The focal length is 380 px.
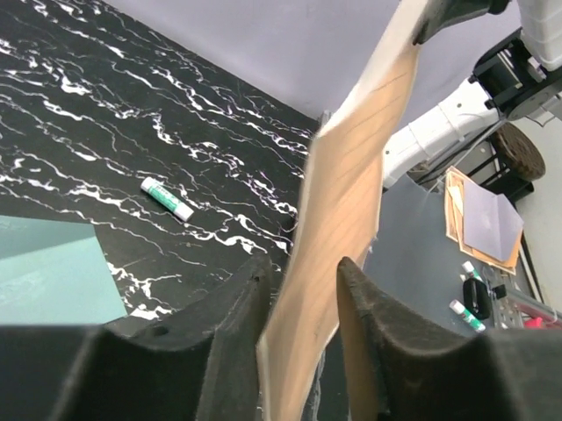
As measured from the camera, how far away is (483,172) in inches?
79.26

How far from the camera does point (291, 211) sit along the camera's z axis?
2.217 feet

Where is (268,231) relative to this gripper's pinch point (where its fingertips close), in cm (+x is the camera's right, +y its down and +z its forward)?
(-2.8, 1.5, 48.0)

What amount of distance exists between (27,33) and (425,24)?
675mm

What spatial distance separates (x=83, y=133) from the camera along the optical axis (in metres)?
0.569

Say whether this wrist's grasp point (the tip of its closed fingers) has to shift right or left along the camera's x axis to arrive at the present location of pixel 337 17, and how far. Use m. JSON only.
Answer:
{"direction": "right", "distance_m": 0.100}

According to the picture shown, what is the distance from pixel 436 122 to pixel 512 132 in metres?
1.539

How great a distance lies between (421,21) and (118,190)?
1.590 feet

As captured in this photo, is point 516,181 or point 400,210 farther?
point 516,181

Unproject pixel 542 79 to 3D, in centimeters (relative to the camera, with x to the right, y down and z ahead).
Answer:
(33.0, -16.6, 45.3)

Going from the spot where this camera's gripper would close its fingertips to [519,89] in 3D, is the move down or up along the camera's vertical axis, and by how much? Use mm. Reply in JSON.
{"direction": "up", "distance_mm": 175}

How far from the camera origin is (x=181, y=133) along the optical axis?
653 mm

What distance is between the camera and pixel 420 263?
0.766 meters

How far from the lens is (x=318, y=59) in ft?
2.562

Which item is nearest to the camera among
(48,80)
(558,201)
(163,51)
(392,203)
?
(48,80)

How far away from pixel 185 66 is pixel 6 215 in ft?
1.394

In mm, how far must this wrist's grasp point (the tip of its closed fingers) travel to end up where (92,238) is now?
422

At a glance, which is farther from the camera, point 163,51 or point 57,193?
point 163,51

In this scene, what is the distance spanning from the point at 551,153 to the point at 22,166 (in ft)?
10.051

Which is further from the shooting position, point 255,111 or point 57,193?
point 255,111

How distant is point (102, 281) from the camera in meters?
0.471

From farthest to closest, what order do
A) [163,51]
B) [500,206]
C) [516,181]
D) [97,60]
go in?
[516,181] → [500,206] → [163,51] → [97,60]

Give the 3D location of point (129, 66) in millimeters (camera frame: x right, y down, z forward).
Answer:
(-263, -252, 682)

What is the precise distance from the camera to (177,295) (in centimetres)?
50.5

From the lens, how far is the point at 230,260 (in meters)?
0.568

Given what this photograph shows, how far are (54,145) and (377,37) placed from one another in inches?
23.05

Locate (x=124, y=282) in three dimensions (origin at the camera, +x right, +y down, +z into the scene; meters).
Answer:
(-0.193, 0.090, 0.483)
